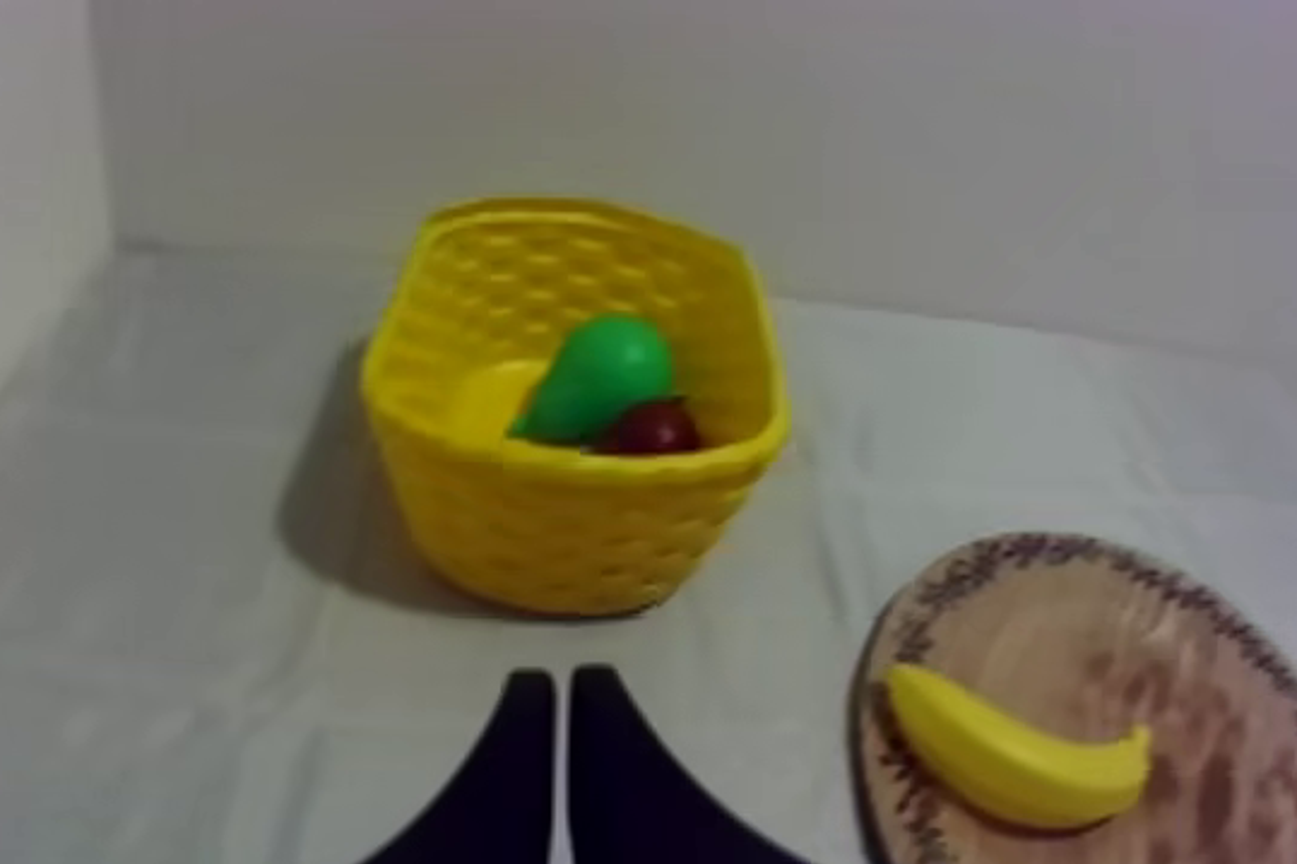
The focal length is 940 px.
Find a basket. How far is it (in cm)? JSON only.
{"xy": [566, 533], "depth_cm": 38.1}
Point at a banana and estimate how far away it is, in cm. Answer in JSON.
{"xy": [1043, 780], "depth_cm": 33.0}
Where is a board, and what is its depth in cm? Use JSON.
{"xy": [1093, 641], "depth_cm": 42.3}
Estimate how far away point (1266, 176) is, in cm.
57.6
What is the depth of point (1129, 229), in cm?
62.8
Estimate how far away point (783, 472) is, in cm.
52.3
